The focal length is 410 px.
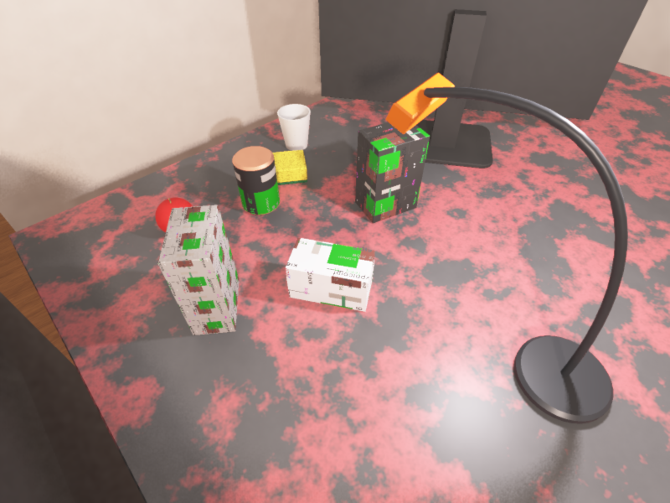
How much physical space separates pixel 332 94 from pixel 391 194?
1.055 feet

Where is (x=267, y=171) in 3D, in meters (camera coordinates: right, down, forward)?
(-0.119, -0.141, 0.716)

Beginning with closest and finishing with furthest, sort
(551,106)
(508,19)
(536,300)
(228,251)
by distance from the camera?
1. (228,251)
2. (536,300)
3. (508,19)
4. (551,106)

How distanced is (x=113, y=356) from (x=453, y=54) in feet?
2.554

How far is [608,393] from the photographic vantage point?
519mm

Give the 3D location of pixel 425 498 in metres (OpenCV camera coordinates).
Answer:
(0.101, 0.277, 0.456)

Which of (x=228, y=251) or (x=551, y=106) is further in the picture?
(x=551, y=106)

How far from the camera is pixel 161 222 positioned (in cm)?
70.3

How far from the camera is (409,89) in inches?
34.02

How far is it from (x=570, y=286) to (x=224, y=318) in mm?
548

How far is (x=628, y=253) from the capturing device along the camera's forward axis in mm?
707

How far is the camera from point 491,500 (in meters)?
0.455

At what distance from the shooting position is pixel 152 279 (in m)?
0.673

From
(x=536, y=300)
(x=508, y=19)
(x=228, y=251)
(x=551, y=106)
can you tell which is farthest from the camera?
(x=551, y=106)

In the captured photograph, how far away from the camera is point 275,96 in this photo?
50.72 inches

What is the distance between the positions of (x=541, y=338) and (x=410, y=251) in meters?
0.244

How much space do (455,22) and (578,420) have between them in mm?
669

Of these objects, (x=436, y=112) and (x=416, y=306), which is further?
(x=436, y=112)

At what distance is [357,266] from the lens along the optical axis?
0.595m

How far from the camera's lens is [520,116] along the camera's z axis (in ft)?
3.376

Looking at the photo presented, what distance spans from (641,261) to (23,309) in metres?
1.971

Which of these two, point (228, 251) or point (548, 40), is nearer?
point (228, 251)

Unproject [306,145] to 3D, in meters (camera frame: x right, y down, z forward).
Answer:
(-0.065, -0.244, 0.936)
